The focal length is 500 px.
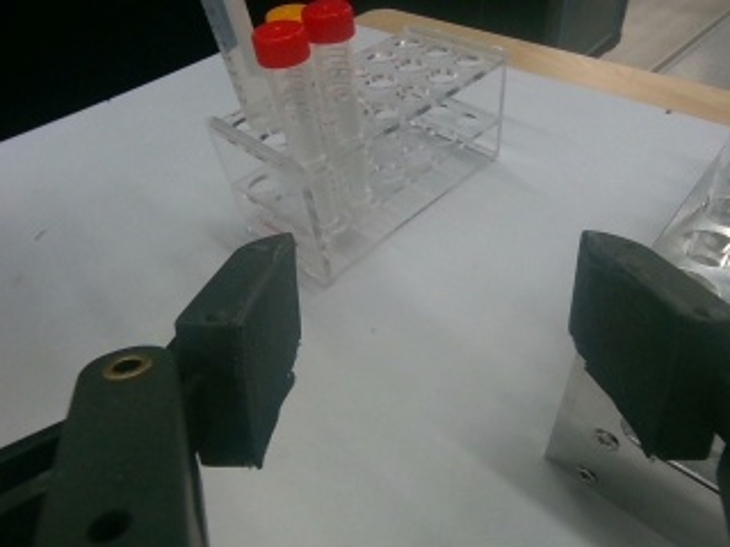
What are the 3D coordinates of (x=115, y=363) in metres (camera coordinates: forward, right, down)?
(0.073, -0.036, 0.013)

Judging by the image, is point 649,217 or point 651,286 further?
point 649,217

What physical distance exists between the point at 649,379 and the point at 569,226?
8.62 inches

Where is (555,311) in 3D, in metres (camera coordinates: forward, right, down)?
(0.238, 0.094, 0.019)

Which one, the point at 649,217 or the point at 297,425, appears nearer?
the point at 297,425

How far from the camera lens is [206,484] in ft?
0.66

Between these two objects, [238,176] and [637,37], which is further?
[637,37]

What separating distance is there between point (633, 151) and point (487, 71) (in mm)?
124

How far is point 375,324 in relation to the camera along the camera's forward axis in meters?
0.25

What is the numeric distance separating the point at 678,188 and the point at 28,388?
0.37 metres

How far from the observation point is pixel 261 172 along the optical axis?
0.24 m

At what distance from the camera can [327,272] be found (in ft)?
0.86

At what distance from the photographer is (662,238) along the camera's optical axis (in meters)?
0.16

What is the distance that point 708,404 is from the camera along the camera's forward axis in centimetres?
7.1

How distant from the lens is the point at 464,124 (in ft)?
1.02

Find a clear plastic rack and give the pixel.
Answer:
(420, 96)

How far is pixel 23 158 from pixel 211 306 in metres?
0.42

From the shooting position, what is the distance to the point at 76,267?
30.6 centimetres
